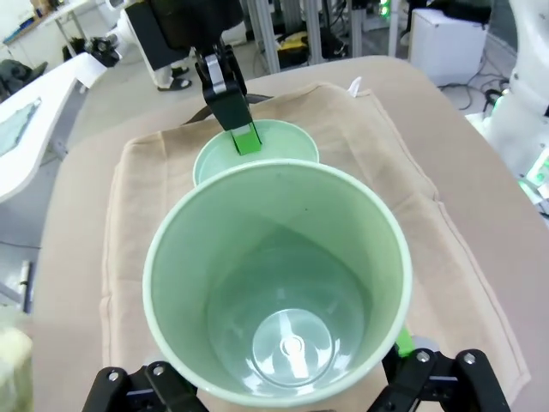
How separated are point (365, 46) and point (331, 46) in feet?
1.909

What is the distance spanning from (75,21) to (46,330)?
10.453ft

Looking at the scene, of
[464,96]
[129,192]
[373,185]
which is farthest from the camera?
[464,96]

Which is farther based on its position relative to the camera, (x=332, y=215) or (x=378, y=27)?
(x=378, y=27)

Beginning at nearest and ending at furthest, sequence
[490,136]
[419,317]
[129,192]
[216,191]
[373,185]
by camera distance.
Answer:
[216,191], [419,317], [373,185], [129,192], [490,136]

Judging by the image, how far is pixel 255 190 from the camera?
5.21 inches

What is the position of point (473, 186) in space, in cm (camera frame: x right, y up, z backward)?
(22.3, 2.7, -29.5)

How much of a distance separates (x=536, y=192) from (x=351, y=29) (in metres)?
1.661

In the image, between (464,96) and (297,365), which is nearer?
(297,365)

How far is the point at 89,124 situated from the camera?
2066mm

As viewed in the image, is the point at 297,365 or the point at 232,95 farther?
the point at 232,95

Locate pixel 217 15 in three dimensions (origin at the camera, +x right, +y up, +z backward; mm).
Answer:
(-44, 156, -212)

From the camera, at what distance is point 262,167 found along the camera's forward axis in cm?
12.5

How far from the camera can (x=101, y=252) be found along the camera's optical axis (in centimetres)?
31.1

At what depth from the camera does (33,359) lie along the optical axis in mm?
243

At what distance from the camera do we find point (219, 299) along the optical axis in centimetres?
14.9

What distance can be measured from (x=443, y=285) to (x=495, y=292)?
67 millimetres

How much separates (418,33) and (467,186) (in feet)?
6.158

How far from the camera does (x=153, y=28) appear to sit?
21.4cm

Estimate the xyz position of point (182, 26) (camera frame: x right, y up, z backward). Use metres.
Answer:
(-0.072, 0.147, -0.211)

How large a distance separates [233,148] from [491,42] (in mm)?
3224

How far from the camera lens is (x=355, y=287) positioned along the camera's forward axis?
150 mm

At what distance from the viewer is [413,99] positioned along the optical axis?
389mm
